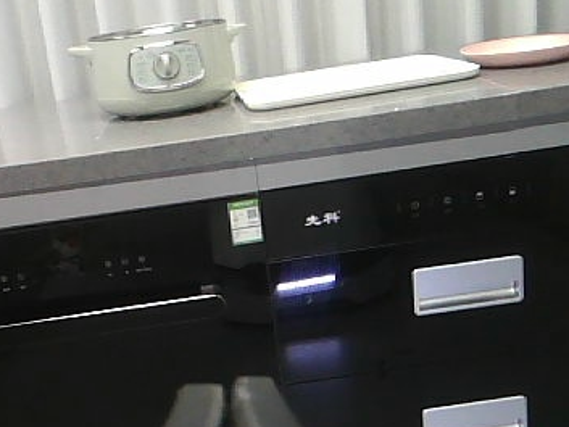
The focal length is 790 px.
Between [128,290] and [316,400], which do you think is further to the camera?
[316,400]

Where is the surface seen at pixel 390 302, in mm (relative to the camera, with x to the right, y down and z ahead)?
(157, 133, 1204)

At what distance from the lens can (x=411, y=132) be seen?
3.671 feet

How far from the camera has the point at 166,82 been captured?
1.24 m

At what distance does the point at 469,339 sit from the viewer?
1240 millimetres

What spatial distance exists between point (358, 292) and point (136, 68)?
1.584 ft

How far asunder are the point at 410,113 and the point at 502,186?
7.14 inches

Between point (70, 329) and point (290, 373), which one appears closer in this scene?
point (70, 329)

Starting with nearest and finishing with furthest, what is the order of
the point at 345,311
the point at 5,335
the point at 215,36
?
the point at 5,335, the point at 345,311, the point at 215,36

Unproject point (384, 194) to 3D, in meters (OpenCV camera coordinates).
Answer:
(0.141, -0.027, 1.154)

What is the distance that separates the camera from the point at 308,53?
172.4cm

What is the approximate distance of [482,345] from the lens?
4.086 feet

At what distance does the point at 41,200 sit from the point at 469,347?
0.67 metres

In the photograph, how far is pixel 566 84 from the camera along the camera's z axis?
112.8 centimetres

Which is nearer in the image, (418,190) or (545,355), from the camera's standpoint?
(418,190)

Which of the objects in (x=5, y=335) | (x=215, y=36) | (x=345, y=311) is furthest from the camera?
(x=215, y=36)

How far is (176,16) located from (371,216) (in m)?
0.73

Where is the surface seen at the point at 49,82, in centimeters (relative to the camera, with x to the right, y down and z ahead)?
(-49.1, -27.3, 165.3)

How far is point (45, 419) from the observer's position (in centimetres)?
117.2

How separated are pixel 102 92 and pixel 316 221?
426mm

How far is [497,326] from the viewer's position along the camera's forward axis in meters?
1.24

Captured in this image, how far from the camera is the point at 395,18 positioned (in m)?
1.73

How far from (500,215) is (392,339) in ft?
0.79
